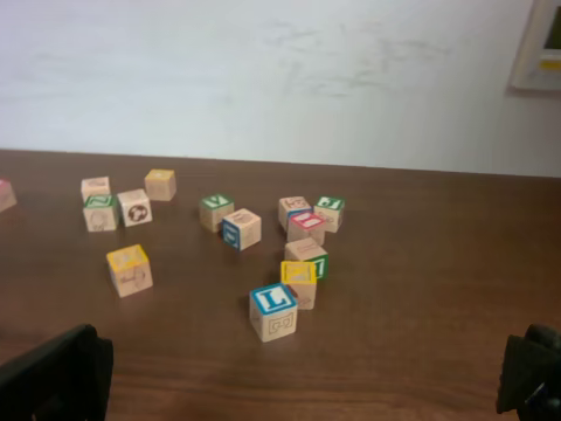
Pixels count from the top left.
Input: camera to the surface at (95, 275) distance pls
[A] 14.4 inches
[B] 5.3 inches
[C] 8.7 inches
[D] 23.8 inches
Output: A
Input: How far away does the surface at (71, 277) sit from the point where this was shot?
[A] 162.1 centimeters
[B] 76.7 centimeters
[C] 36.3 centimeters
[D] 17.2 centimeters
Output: C
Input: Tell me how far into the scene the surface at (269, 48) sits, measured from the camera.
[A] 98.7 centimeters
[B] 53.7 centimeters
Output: B
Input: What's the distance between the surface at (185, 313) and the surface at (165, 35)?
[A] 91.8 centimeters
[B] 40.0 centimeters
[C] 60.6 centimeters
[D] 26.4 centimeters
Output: B
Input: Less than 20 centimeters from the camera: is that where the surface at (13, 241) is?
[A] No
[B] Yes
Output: A
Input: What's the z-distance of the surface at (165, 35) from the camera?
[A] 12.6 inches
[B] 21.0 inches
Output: B
